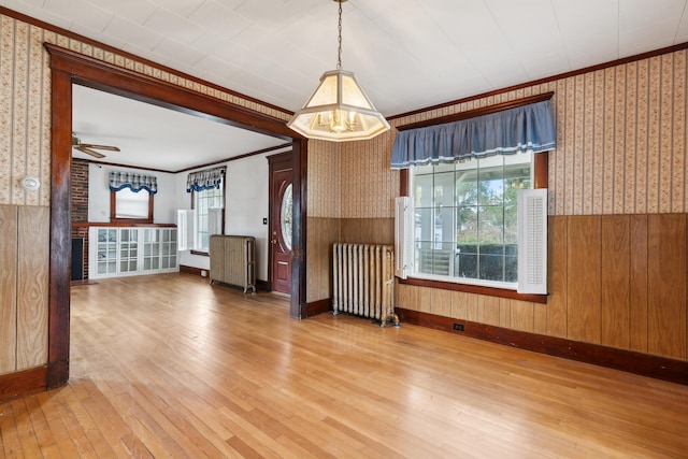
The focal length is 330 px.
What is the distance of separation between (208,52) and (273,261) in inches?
147

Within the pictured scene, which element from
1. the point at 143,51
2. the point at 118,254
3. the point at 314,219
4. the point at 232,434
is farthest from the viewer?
the point at 118,254

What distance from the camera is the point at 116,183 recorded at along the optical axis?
728 centimetres

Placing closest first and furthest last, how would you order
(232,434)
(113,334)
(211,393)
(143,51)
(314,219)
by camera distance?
(232,434) → (211,393) → (143,51) → (113,334) → (314,219)

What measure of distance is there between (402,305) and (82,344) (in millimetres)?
3375

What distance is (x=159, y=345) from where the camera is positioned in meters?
3.16

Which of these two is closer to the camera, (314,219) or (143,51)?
(143,51)

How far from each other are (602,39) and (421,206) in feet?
7.11

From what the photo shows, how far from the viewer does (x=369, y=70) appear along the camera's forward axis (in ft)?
9.87

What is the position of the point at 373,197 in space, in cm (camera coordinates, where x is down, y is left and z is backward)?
(-43, -39, -439)

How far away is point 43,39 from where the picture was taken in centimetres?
236

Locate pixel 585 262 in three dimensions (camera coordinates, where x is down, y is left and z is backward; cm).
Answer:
(30, -216, -295)

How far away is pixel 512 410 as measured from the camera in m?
2.13

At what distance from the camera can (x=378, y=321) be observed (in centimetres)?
404

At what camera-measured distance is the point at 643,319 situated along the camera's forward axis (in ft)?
8.81

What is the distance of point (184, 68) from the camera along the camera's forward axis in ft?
9.86

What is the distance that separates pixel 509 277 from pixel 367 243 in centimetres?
176

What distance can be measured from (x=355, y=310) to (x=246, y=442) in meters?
2.54

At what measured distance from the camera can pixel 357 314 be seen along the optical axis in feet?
13.9

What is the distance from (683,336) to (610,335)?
447 mm

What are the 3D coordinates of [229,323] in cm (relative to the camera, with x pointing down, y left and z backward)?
(112, 137, -395)

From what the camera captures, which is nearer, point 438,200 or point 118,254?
point 438,200
